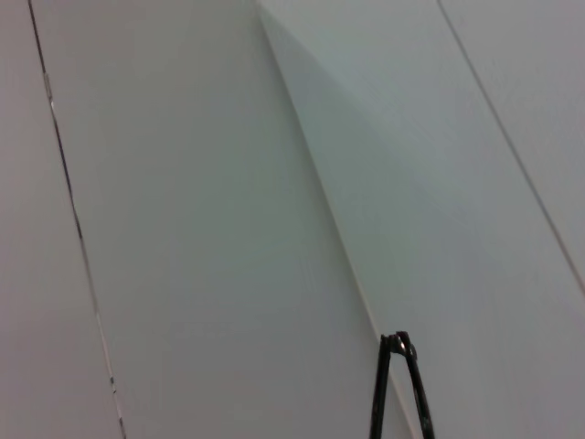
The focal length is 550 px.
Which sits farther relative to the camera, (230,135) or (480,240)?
(230,135)

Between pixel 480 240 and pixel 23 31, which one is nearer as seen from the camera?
pixel 480 240

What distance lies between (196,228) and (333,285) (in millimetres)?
165

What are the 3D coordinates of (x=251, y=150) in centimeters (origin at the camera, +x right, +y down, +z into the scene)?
(-5.3, -8.0, 62.7)

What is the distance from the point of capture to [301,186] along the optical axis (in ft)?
2.028

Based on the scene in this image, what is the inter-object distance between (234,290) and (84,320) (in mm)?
164

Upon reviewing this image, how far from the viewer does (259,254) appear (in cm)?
60.9

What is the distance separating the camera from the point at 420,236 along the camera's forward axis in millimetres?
515

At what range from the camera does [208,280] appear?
605mm

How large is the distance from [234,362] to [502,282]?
28.4 cm

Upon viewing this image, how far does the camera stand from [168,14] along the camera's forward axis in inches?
25.61

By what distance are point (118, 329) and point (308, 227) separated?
0.762 ft

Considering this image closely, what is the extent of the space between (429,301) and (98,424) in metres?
0.361

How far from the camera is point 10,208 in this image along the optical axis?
0.625m

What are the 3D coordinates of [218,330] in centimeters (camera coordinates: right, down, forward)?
(-8.6, 11.7, 59.4)

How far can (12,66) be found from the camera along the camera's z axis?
2.151 feet

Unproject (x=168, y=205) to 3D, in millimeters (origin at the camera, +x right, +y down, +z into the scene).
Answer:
(-145, -18, 622)

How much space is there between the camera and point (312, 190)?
61.6 cm

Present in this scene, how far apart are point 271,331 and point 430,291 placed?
0.585ft

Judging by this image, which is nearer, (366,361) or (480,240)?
(480,240)

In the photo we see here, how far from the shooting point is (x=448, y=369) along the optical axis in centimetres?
50.4
